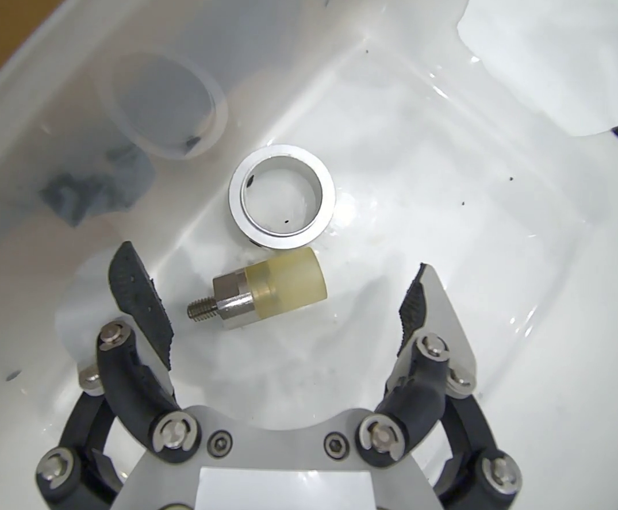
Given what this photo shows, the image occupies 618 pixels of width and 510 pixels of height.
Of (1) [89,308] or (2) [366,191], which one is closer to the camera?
(1) [89,308]

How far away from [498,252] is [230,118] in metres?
0.152

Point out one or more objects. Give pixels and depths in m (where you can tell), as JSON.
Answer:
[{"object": "silver metal ring", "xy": [280, 199]}, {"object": "clear plastic bin", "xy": [492, 184]}, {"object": "metal threaded stud", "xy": [268, 290], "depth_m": 0.114}]

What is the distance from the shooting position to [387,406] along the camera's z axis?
0.073 m

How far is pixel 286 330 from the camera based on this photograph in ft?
0.450

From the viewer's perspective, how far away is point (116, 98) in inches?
2.26

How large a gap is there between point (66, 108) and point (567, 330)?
0.773ft

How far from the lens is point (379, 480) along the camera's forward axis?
5.3 centimetres

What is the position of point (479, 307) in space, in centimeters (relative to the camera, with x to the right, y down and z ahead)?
(8.9, 2.8, 15.4)

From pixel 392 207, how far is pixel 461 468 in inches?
4.35

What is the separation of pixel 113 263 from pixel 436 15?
210 millimetres

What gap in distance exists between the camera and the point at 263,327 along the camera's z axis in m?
0.135

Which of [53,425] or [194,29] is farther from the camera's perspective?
[53,425]

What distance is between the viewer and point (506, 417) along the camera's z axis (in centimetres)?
15.3

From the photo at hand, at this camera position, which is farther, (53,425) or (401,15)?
(401,15)

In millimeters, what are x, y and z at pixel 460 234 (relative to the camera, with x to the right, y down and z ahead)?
(80, -11, 154)

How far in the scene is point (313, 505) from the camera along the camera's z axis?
0.047 m

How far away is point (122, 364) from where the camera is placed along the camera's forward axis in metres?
0.070
